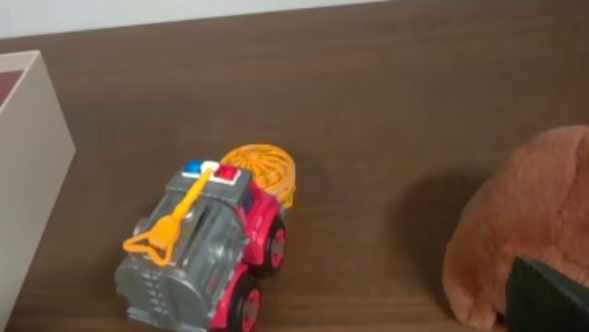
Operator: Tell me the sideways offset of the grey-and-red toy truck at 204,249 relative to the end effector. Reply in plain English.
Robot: Roughly 0.8 centimeters to the left for the grey-and-red toy truck at 204,249.
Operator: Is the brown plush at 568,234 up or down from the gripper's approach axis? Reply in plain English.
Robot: In the gripper frame, the vertical direction toward the brown plush at 568,234 is down.
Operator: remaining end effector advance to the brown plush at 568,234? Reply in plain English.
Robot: Close to 10.4 centimeters.
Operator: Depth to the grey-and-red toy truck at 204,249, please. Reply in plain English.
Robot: The grey-and-red toy truck at 204,249 sits about 24.6 centimeters away.
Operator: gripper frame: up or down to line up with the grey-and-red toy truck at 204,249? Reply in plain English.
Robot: In the gripper frame, the vertical direction toward the grey-and-red toy truck at 204,249 is down.
